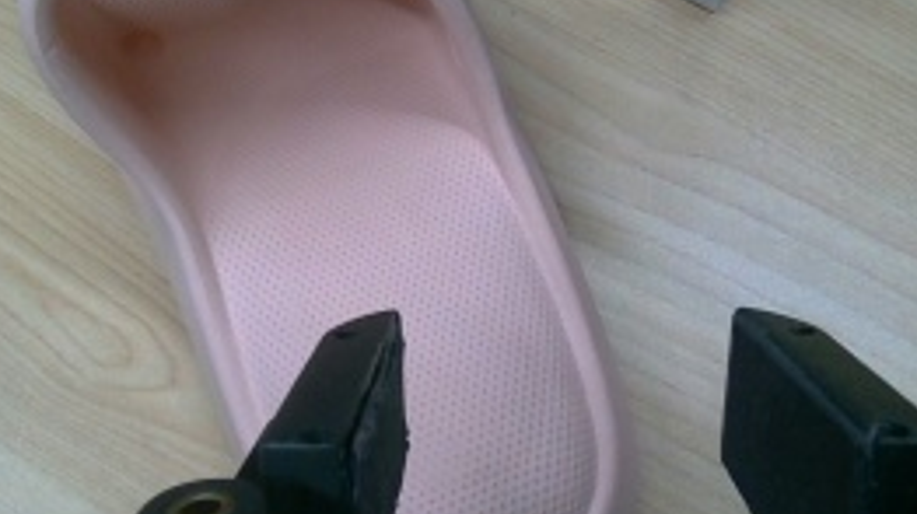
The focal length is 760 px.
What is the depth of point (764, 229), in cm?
20.6
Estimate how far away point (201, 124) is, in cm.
18.8
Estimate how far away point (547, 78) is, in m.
0.22
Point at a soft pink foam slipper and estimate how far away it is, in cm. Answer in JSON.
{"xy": [260, 54], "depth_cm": 20.0}
